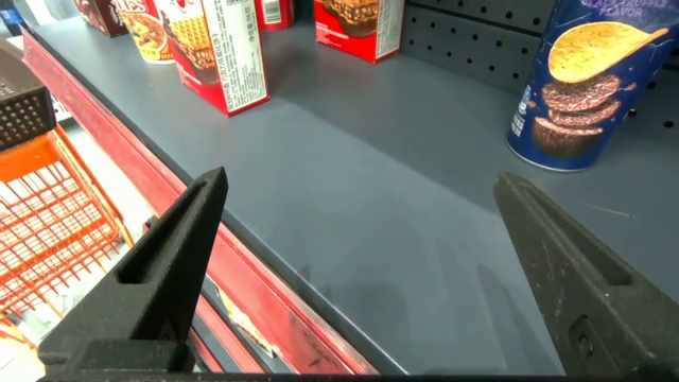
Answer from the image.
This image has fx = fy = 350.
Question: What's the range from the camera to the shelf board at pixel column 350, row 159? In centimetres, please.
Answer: 27.2 centimetres, roughly.

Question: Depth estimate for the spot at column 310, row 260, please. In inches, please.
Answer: 8.3 inches from the camera.

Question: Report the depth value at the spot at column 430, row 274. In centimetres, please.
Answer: About 20.3 centimetres.

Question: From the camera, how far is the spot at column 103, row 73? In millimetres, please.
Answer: Depth: 386 millimetres.

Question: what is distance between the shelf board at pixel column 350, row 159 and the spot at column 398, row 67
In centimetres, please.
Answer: Straight line: 16.0 centimetres.

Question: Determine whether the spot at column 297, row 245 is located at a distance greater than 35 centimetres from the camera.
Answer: no

